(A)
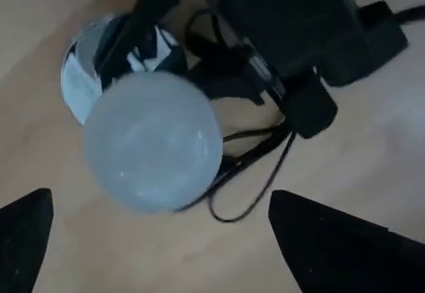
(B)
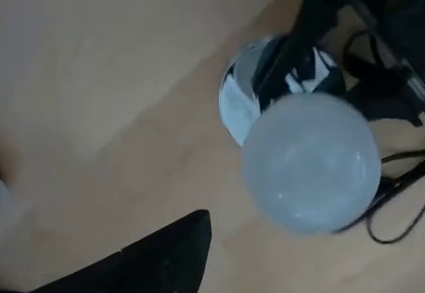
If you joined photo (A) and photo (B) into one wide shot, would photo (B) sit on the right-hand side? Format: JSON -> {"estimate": "no"}
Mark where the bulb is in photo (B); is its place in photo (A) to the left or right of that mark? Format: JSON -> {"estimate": "left"}
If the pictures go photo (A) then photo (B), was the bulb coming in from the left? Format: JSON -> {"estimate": "yes"}
